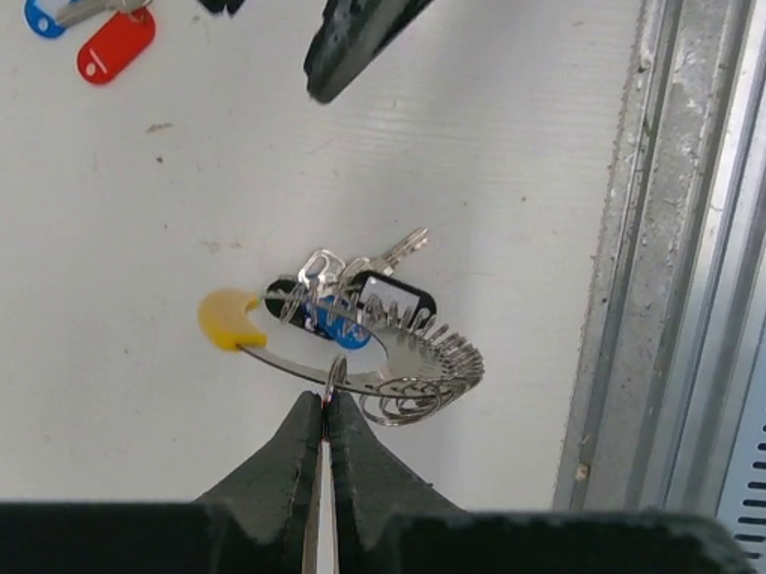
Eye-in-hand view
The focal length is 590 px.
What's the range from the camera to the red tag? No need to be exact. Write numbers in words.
thirty centimetres
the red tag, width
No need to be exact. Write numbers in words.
two centimetres
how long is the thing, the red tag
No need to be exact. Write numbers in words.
five centimetres
